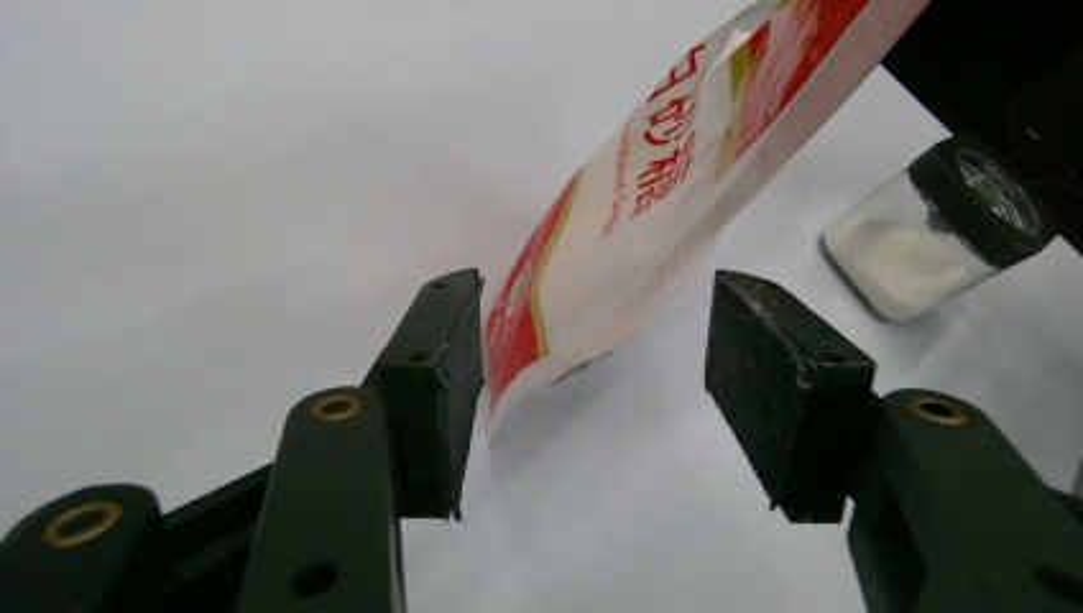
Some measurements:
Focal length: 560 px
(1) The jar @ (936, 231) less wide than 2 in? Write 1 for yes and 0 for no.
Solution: 0
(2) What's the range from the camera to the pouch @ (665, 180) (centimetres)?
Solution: 14.4
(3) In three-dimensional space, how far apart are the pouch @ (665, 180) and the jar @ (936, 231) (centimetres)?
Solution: 22.8
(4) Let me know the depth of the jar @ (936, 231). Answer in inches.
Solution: 11.4
